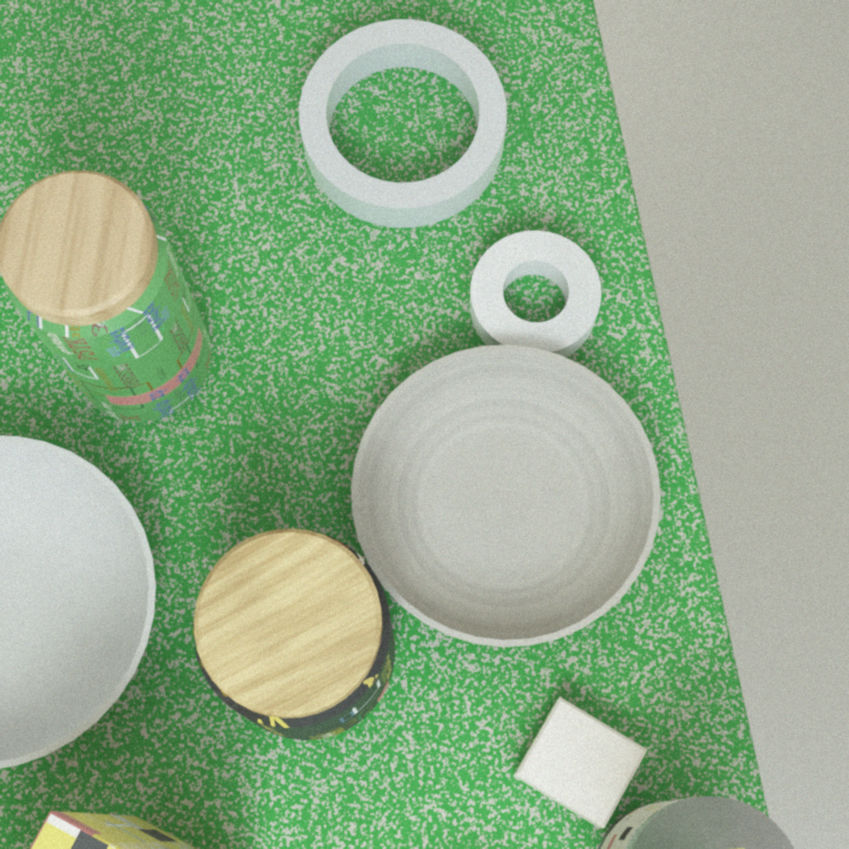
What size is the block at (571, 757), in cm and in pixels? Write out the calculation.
Physical span ≈ 4.5 cm
Endpoints: (535, 736), (624, 789)
Apparent span = √((624 - 535)² + (789 - 736)²) = 104 px
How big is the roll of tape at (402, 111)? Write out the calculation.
Physical span ≈ 10.6 cm
Endpoints: (402, 19), (402, 227)
Apparent span = 227 - 19 = 208 px
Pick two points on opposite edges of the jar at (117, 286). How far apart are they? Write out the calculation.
Physical span ≈ 6.6 cm
Endpoints: (45, 344), (170, 246)
Apparent span = √((170 - 45)² + (344 - 246)²) = 159 px
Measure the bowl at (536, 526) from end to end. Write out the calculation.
Physical span ≈ 14.1 cm
Endpoints: (397, 387), (614, 604)
Apparent span = √((614 - 397)² + (604 - 387)²) = 307 px
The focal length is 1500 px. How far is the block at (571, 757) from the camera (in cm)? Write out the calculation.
Distance from the camera = focal length · physical span / apparent span = 1500 · 4.5 / 104 = 64.9 cm
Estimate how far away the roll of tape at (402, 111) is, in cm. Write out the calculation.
Distance from the camera = focal length · physical span / apparent span = 1500 · 10.6 / 208 = 76.4 cm
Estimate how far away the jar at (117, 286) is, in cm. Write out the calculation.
Distance from the camera = focal length · physical span / apparent span = 1500 · 6.6 / 159 = 62.3 cm
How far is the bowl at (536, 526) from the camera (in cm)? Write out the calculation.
Distance from the camera = focal length · physical span / apparent span = 1500 · 14.1 / 307 = 68.9 cm
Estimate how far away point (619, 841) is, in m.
0.606
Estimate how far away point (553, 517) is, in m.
0.707
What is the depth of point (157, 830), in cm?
65.8
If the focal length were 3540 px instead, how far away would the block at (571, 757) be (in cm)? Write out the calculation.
Distance from the camera = focal length · physical span / apparent span = 3540 · 4.5 / 104 = 153.2 cm
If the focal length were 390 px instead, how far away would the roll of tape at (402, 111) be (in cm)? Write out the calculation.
Distance from the camera = focal length · physical span / apparent span = 390 · 10.6 / 208 = 19.9 cm
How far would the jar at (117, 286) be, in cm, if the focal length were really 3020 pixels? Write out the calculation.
Distance from the camera = focal length · physical span / apparent span = 3020 · 6.6 / 159 = 125.4 cm
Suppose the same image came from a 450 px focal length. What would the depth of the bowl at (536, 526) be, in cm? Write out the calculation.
Distance from the camera = focal length · physical span / apparent span = 450 · 14.1 / 307 = 20.7 cm
